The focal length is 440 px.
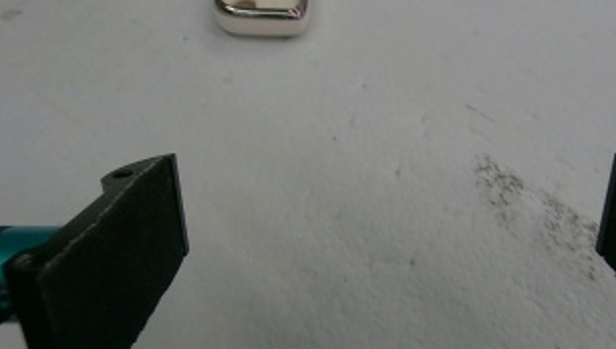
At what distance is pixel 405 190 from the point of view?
0.153m

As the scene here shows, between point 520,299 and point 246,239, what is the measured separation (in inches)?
3.52

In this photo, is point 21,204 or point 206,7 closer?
point 21,204

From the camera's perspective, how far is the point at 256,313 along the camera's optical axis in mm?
136

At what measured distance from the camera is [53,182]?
159 millimetres

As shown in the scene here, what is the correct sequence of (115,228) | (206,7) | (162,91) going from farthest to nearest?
(206,7)
(162,91)
(115,228)

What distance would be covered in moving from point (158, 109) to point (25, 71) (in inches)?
2.40

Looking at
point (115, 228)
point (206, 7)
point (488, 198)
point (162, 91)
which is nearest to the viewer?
point (115, 228)

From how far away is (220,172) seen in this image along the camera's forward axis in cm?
15.9

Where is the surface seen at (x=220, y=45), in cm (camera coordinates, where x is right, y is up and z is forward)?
(-3.7, 5.6, 18.9)

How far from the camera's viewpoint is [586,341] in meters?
0.127

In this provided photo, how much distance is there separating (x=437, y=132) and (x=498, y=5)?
0.270ft

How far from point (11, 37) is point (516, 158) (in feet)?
0.708

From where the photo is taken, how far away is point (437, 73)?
0.178 m

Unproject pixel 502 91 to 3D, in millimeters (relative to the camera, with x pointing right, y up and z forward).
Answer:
(80, 34, 172)

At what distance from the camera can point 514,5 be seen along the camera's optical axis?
196 millimetres

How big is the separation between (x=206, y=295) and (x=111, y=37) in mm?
123

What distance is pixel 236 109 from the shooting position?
17.2 cm

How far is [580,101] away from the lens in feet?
0.553

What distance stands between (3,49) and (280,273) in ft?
0.509

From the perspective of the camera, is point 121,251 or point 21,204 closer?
point 121,251

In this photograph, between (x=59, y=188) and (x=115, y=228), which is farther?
(x=59, y=188)

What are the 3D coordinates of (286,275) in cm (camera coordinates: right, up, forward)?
(-0.6, -3.2, 14.1)
